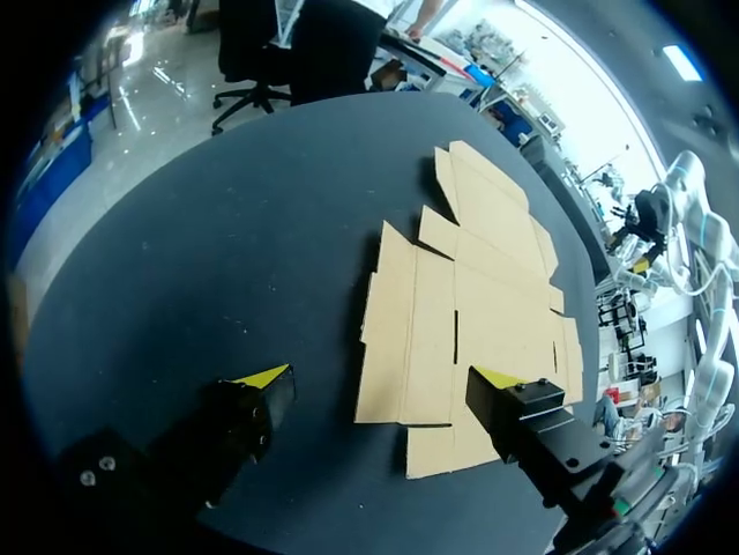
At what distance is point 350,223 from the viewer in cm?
18.3

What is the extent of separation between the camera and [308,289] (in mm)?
151

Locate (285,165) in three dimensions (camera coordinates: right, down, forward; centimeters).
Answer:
(-7.9, -10.0, 17.6)

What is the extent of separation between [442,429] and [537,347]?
6.74 inches

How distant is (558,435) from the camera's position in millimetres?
45

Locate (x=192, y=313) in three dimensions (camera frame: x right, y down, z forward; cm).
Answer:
(-11.0, 1.7, 11.1)

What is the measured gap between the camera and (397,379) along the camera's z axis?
153 mm

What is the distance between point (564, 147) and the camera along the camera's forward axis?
2540 millimetres

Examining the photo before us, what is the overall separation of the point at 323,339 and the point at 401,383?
0.194 feet

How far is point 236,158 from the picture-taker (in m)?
0.156

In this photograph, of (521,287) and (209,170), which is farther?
(521,287)

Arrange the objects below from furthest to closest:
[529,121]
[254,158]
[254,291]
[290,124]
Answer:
[529,121] > [290,124] > [254,158] > [254,291]

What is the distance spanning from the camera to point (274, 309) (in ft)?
0.446

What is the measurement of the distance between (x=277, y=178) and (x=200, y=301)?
111mm

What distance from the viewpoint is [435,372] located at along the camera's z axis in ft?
0.553

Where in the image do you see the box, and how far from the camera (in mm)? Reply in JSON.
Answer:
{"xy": [462, 335], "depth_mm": 193}

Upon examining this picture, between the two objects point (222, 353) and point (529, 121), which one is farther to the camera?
point (529, 121)

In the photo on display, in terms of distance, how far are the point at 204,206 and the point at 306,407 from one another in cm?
15.1
